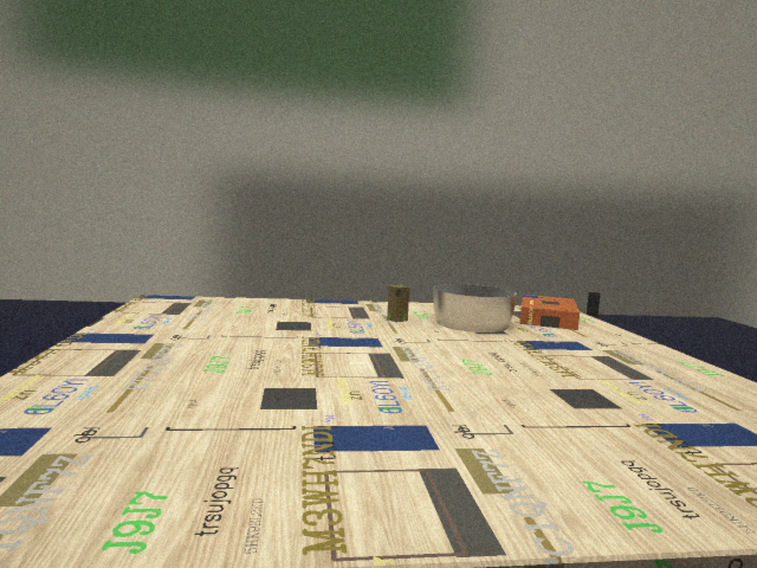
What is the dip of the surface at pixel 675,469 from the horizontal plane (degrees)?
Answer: 0 degrees
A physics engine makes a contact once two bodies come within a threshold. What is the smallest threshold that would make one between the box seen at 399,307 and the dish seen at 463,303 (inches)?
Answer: 1.4 in
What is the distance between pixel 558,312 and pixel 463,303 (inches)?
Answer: 6.7 in
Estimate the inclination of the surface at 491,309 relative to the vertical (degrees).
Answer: 5 degrees
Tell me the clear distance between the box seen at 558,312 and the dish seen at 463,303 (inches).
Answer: 0.8 in
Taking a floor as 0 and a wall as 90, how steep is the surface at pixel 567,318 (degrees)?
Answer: 90 degrees
